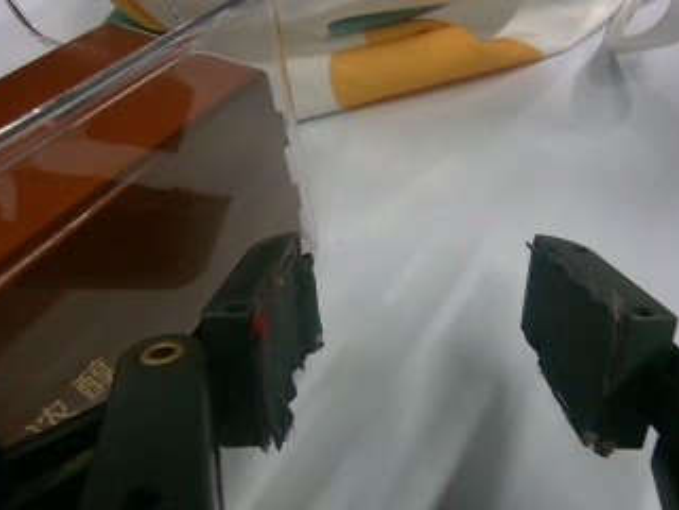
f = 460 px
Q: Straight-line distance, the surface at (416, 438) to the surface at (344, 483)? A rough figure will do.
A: 19mm.
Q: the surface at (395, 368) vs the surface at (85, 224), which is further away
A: The surface at (395, 368).
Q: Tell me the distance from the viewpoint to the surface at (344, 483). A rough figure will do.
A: 103mm.
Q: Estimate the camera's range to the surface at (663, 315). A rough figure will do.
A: 61mm.
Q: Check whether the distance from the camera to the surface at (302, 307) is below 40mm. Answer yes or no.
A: No.
